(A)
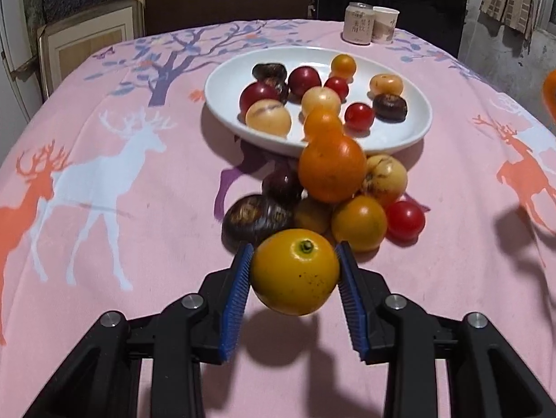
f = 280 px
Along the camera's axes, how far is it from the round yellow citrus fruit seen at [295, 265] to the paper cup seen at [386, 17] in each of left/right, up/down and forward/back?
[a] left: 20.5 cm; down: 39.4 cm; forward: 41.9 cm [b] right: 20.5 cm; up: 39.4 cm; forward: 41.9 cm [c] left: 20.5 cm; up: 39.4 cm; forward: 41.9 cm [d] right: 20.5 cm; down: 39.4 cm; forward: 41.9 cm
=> [b]
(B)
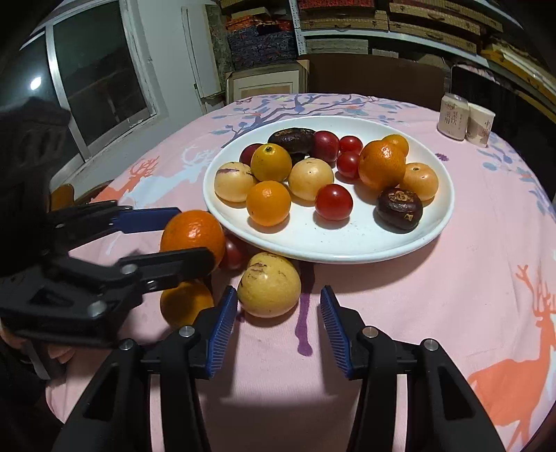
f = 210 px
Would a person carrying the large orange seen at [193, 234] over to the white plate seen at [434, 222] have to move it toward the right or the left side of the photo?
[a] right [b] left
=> [a]
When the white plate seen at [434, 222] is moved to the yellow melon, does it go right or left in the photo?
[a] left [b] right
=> [a]
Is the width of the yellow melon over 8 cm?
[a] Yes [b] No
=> [b]
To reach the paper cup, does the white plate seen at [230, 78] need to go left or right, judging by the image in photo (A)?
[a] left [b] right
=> [b]
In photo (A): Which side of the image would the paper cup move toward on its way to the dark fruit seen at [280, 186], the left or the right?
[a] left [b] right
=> [a]
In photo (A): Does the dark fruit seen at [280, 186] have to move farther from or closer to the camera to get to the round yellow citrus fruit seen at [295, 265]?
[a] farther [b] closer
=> [b]
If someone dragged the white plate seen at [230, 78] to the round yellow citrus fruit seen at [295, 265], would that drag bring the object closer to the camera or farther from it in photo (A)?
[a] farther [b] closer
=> [b]
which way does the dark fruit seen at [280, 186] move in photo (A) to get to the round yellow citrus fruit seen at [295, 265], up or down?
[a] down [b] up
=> [a]
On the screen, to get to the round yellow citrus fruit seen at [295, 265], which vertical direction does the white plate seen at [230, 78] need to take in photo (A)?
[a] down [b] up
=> [a]
